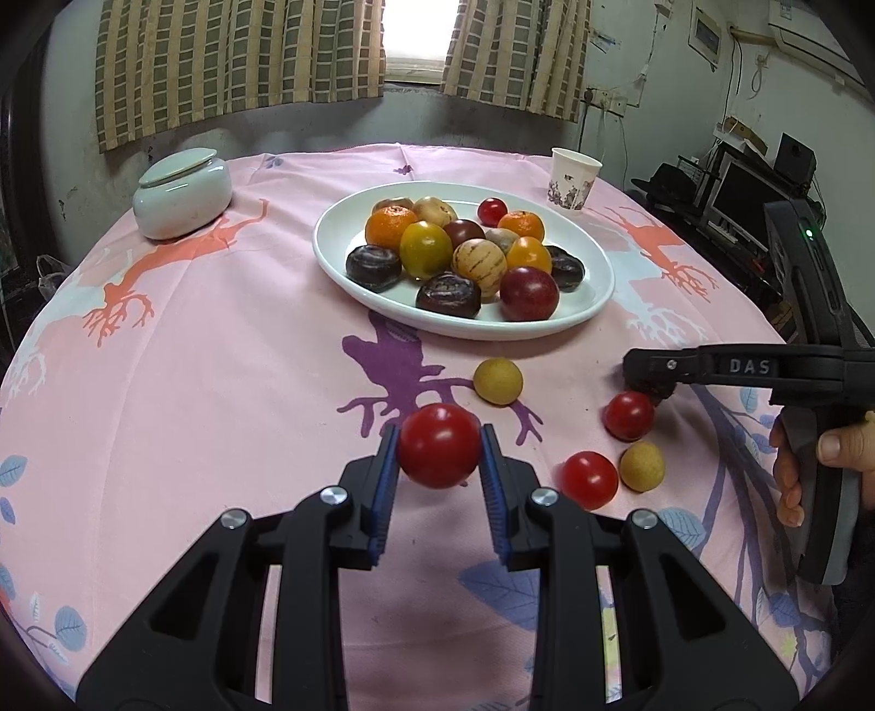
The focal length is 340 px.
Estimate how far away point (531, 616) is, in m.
0.107
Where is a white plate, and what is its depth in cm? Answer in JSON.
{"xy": [338, 231], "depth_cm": 27.3}
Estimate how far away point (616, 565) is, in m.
0.061
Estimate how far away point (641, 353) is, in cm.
18.1
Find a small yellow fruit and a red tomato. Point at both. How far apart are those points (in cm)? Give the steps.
Small yellow fruit: pixel (496, 376), depth ≈ 17.5 cm
Red tomato: pixel (438, 440), depth ≈ 10.2 cm
Offset in the image plane ≈ 3.4 cm
Depth offset = 17.5 - 10.2 = 7.3 cm
Distance = sqrt(offset in the image plane^2 + depth offset^2) = sqrt(3.4^2 + 7.3^2) = 8.1 cm
